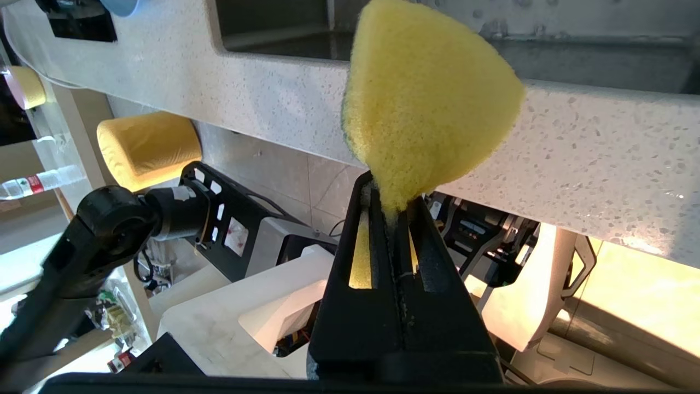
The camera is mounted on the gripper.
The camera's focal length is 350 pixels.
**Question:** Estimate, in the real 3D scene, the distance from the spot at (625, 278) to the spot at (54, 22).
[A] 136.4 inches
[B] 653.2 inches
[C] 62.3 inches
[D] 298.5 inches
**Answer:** [C] 62.3 inches

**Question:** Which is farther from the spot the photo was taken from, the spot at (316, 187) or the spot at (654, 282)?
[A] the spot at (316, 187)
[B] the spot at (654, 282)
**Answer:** [A] the spot at (316, 187)

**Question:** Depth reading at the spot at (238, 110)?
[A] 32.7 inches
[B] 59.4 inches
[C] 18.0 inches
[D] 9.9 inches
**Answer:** [C] 18.0 inches

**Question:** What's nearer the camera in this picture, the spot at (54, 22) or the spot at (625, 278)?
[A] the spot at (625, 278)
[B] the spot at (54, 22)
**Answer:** [B] the spot at (54, 22)

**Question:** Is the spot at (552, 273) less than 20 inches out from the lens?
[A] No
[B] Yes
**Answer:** [A] No

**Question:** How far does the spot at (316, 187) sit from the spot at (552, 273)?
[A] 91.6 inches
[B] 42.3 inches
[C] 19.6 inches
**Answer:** [B] 42.3 inches

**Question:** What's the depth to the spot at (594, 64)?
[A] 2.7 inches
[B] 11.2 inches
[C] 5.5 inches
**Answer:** [B] 11.2 inches

